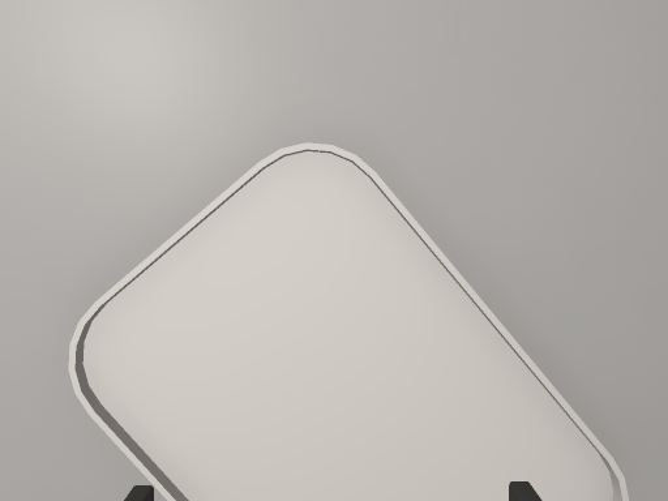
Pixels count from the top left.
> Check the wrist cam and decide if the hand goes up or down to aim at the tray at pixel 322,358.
up
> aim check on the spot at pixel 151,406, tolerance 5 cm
no
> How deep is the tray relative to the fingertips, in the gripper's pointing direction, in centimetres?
7.5 cm
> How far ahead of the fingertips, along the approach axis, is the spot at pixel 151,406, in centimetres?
7.4 cm
